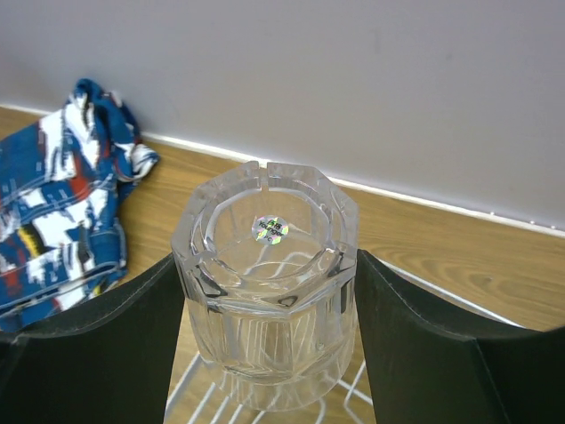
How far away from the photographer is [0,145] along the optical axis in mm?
461

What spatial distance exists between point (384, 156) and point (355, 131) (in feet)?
0.132

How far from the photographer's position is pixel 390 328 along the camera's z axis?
0.315 feet

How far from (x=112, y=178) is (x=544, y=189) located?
1.432 feet

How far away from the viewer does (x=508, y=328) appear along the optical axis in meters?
0.067

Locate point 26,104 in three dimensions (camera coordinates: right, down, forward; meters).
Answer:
(-0.439, -0.184, 0.594)

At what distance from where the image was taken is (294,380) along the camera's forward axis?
5.41 inches

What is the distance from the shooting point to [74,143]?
1.429ft

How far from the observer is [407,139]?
302 millimetres

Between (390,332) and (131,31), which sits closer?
(390,332)

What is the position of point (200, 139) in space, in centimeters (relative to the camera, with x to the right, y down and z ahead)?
(-10.7, -9.5, 45.6)

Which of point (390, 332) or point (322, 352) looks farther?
point (322, 352)

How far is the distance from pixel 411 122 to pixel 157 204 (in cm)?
30.9

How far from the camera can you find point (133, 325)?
0.307ft

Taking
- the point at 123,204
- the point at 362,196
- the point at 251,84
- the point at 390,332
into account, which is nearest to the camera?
the point at 390,332

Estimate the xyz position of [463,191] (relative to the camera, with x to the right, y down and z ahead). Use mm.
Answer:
(171, -19, 327)

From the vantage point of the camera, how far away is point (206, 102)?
0.379 m

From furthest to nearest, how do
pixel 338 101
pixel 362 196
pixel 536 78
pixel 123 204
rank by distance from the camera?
pixel 123 204
pixel 362 196
pixel 338 101
pixel 536 78

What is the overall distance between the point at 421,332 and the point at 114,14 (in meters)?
0.362

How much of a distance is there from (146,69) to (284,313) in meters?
0.340

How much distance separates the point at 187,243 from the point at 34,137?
436mm

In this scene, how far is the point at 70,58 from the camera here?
1.343 ft

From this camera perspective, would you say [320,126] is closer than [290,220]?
No
